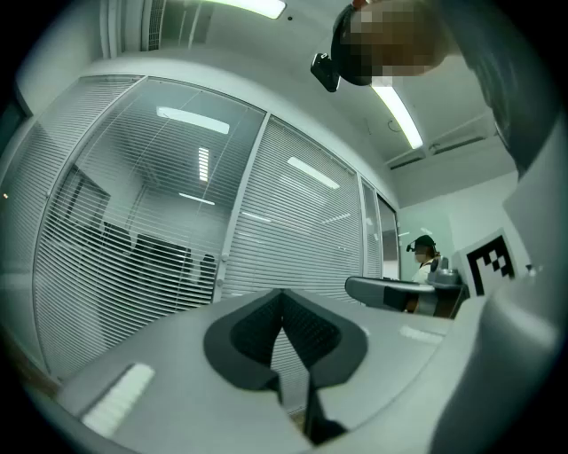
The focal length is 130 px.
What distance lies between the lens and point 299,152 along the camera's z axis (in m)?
0.913

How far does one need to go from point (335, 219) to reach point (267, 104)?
108.3 cm

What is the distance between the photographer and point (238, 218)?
1.969 feet

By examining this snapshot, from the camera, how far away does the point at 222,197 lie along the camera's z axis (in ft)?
1.940

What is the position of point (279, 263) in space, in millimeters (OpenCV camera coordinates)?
(-26, 193, 663)

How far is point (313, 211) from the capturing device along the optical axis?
2.803 feet

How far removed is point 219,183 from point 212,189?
0.156ft

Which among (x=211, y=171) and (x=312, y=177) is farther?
(x=312, y=177)

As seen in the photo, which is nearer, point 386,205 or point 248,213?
point 248,213

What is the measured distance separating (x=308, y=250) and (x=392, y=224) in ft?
5.589

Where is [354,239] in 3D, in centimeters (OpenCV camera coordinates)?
(57.3, 11.5, 101.7)

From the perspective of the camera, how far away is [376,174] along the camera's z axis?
165.5 centimetres

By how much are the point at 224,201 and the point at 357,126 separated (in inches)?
89.21

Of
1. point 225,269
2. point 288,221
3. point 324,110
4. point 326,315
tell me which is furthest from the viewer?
point 324,110

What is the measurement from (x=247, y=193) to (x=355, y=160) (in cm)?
136.9

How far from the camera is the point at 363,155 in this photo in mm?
1547

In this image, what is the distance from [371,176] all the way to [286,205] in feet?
4.766

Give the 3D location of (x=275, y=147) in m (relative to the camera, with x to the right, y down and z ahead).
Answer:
(-0.058, -0.520, 0.813)

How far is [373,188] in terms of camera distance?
141.2 centimetres

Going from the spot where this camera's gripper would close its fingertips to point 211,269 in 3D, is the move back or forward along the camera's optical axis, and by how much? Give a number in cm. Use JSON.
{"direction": "forward", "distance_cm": 39.9}

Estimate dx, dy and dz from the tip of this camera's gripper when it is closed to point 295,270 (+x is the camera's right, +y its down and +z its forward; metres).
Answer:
(0.050, 0.190, 0.589)

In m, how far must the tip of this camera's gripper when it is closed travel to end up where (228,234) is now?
0.521

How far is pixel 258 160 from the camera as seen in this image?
72.1cm

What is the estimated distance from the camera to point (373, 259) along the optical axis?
44.03 inches

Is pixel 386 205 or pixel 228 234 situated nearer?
pixel 228 234

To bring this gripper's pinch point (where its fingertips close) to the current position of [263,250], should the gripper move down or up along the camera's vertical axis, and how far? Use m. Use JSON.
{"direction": "down", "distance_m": 0.066}

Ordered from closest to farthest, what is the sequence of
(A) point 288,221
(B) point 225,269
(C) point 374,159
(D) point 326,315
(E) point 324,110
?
(D) point 326,315, (B) point 225,269, (A) point 288,221, (E) point 324,110, (C) point 374,159
